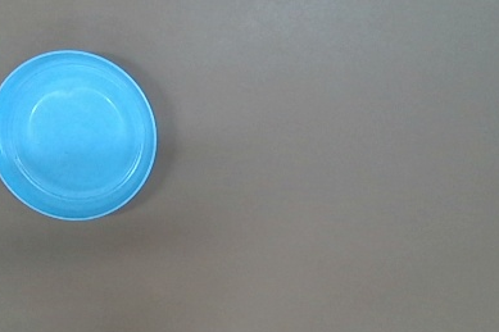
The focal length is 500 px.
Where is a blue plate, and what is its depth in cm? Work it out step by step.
Location: (71, 126)
Endpoints: (71, 50), (71, 219)
Size in pixels = 219 - 50 = 169 px
Physical size ≈ 19.8 cm
Depth = focal length · physical size / size in pixels = 500 · 19.8 / 169 = 58.6 cm
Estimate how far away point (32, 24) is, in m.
0.575
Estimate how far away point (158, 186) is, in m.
0.608
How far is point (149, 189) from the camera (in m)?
0.609
